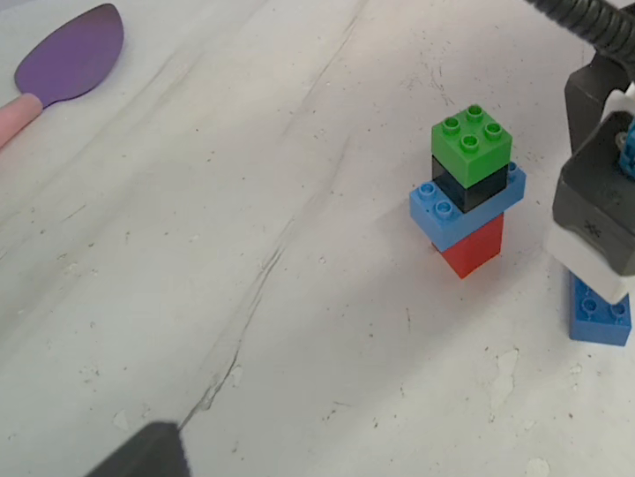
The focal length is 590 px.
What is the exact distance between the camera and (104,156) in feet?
1.571

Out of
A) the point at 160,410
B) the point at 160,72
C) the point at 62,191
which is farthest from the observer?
the point at 160,72

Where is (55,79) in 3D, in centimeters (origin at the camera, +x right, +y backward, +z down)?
(-19.6, -52.9, -12.2)

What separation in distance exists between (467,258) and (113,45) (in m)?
0.351

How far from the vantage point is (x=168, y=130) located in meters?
0.488

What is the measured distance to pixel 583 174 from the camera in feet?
0.565

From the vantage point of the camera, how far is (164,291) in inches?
15.84

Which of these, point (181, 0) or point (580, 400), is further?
point (181, 0)

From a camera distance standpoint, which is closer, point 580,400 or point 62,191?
point 580,400

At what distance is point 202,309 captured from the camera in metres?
0.390

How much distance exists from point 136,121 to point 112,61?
0.222ft

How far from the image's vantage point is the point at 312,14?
0.564 meters

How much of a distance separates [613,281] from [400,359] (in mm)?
179

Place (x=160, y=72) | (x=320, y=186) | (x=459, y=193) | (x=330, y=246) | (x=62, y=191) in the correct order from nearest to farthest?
1. (x=459, y=193)
2. (x=330, y=246)
3. (x=320, y=186)
4. (x=62, y=191)
5. (x=160, y=72)

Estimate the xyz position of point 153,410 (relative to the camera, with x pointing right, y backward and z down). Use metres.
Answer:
(-0.076, -0.360, 0.077)

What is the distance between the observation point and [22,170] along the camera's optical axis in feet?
1.577

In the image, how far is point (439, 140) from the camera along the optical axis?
30.9 cm

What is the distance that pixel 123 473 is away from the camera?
9.6cm

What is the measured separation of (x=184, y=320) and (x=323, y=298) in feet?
0.251

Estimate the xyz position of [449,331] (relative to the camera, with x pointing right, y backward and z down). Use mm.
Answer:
(78, -353, 50)

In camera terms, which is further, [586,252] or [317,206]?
[317,206]

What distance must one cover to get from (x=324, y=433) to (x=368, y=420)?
22mm

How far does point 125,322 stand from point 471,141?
8.65 inches
